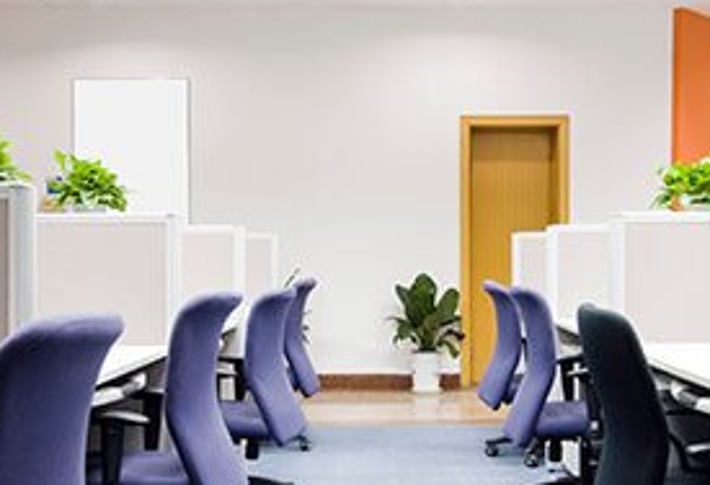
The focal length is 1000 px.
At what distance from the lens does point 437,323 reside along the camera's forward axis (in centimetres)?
630

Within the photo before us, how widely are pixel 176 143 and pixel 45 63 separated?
1.02 metres

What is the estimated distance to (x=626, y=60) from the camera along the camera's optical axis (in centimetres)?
661

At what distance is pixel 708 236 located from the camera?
113 inches

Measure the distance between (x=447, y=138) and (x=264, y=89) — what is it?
1249 mm

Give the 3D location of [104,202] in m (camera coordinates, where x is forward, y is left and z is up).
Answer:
(3.58, 0.89, 0.14)

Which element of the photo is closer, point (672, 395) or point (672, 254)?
point (672, 395)

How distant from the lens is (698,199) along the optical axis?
3382mm

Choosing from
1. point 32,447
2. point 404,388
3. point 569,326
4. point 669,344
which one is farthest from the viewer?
point 404,388

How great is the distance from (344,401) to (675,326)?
3395 millimetres

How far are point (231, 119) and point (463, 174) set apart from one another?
5.15 ft

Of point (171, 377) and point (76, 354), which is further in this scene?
point (171, 377)

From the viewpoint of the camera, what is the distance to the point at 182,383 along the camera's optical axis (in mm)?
2131

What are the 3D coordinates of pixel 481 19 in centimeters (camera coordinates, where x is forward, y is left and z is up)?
(661, -83, 147)

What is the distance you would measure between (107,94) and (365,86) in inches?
66.8

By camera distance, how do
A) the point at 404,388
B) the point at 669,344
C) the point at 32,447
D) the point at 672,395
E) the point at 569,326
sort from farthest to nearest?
the point at 404,388 > the point at 569,326 > the point at 669,344 > the point at 672,395 > the point at 32,447

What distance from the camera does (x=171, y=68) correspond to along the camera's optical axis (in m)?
6.63

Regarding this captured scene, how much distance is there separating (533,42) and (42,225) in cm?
447

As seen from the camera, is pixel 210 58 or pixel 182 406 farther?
pixel 210 58

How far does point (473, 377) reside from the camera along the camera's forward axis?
6.69m

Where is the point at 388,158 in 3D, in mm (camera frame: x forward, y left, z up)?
(6638, -223, 553)

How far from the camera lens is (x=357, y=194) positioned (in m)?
6.64

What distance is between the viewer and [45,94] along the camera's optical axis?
6.65 metres
